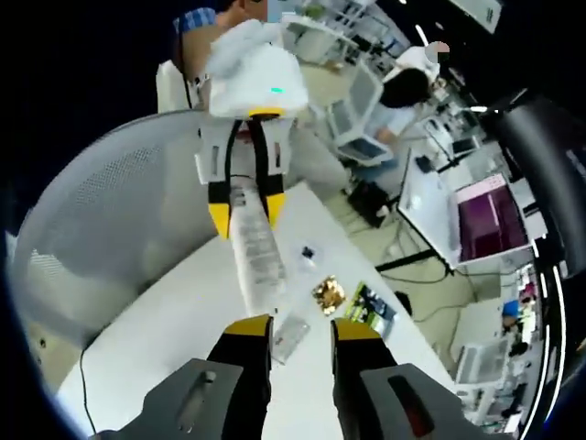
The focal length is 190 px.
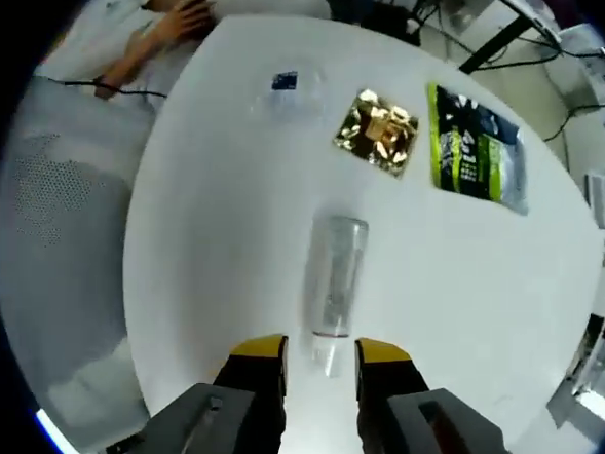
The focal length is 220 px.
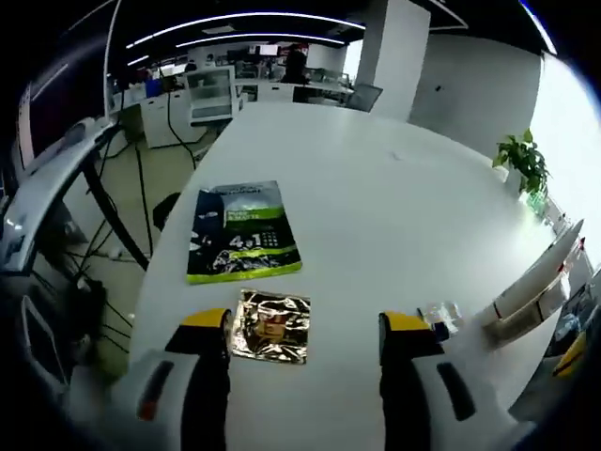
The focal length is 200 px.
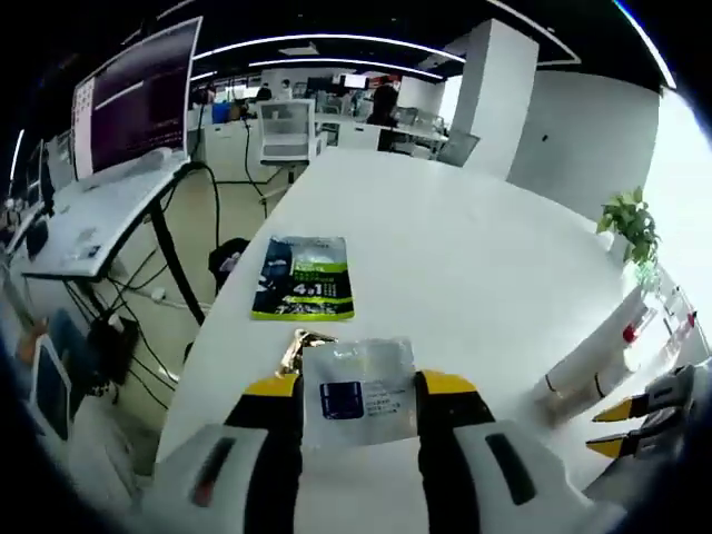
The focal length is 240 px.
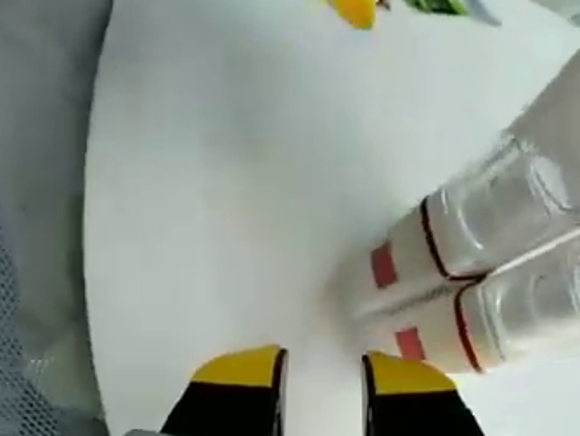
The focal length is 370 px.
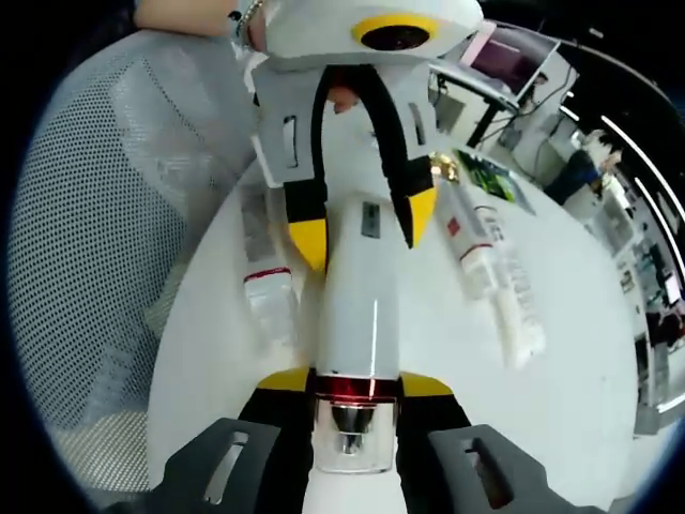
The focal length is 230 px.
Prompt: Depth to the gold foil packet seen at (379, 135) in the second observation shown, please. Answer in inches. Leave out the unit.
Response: 6.5

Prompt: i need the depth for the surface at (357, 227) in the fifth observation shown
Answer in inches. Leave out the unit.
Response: 7.7

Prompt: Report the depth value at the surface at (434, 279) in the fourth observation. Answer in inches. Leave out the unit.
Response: 12.9

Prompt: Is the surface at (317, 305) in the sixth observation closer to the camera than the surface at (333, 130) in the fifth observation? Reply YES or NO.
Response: YES.

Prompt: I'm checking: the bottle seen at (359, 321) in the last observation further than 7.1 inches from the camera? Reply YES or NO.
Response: NO.

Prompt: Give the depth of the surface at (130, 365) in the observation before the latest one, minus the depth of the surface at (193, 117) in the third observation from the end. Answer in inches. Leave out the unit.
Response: -65.8

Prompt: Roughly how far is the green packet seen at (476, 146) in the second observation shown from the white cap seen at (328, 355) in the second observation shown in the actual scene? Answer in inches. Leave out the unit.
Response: 9.9

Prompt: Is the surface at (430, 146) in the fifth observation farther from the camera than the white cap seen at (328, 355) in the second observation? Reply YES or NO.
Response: YES.

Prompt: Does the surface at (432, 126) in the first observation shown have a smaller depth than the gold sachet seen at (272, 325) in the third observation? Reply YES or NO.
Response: NO.

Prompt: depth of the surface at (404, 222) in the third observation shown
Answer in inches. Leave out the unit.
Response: 10.5

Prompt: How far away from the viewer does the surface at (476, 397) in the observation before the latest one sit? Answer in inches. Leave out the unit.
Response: 6.8

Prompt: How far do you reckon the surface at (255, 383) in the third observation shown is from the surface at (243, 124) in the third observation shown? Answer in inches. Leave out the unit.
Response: 23.2

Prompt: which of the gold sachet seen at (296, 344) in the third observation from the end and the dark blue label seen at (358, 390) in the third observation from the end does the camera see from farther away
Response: gold sachet

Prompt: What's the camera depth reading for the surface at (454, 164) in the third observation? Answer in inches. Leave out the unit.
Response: 21.3

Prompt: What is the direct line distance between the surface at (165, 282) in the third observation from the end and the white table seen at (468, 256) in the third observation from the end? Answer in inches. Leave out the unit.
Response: 65.2

